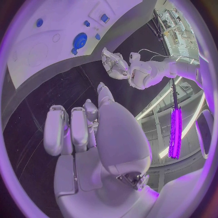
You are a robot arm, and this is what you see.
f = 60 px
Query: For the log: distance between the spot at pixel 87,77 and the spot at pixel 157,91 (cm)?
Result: 143.5 cm.
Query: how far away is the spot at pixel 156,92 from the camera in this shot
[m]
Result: 1.084 m.
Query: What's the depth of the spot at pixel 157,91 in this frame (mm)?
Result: 1079 mm.
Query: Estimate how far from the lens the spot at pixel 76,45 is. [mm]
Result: 164 mm.
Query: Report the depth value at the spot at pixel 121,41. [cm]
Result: 46.7 cm.
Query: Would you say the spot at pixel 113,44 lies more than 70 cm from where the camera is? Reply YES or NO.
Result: NO.
